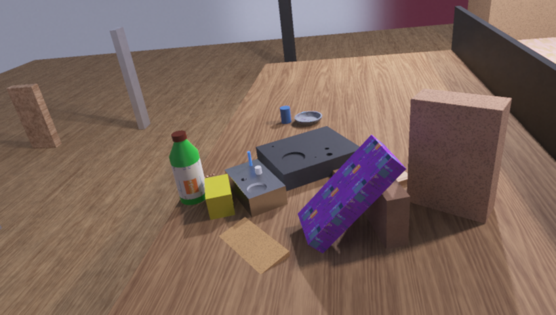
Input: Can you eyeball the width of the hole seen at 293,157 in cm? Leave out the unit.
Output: 5.4
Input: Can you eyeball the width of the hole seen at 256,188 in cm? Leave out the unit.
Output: 4.1
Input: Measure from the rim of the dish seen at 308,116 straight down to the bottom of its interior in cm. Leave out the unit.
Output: 1.3
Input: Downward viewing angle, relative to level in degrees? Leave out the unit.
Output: 28
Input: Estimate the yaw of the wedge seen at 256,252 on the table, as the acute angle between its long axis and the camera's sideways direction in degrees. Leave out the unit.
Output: 53
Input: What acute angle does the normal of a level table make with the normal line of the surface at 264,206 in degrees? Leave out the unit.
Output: 90
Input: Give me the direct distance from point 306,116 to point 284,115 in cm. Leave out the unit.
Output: 7.6
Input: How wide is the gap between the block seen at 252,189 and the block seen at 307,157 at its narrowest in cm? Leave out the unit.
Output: 1.7
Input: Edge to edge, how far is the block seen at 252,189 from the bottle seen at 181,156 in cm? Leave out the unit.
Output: 4.8
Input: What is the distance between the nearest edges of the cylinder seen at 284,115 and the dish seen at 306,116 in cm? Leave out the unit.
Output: 1.2
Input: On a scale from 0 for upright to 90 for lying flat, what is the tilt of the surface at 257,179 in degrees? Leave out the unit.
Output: 89
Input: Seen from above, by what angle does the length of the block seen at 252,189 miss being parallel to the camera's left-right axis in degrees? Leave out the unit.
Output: 64
